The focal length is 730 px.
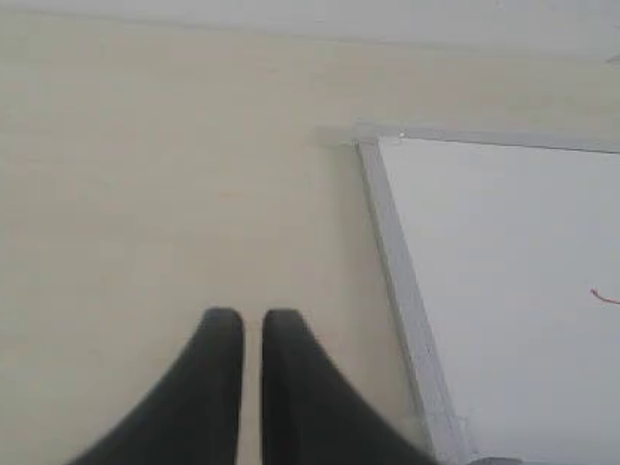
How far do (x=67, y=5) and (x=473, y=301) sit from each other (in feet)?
1.482

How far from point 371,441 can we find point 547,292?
0.348m

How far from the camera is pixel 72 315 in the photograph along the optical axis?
1.175 ft

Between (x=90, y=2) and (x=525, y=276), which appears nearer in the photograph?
(x=525, y=276)

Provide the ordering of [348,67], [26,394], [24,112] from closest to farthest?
[26,394], [24,112], [348,67]

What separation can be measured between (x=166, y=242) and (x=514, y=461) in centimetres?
20.9

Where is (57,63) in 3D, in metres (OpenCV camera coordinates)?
(-0.198, -0.133, 0.560)

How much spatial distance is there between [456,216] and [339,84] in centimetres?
18.7

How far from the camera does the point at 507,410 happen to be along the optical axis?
33.8 cm

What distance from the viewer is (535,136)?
1.777 feet

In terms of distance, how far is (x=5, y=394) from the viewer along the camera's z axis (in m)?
0.319

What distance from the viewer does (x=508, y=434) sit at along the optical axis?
0.327 metres

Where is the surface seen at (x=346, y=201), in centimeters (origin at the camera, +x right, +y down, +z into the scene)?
(2.3, -1.9, 45.6)

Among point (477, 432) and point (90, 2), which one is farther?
point (90, 2)

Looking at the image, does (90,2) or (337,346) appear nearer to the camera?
(337,346)

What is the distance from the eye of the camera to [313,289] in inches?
15.41

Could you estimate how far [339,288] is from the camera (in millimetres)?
394

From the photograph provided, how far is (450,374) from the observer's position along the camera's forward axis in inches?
13.83

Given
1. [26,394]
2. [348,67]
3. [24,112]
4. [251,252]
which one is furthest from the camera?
[348,67]

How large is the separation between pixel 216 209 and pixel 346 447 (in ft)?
1.197

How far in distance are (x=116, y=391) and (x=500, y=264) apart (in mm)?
220

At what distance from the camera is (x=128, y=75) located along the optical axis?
558 mm

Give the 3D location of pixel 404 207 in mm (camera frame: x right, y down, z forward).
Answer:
(58, -15, 451)
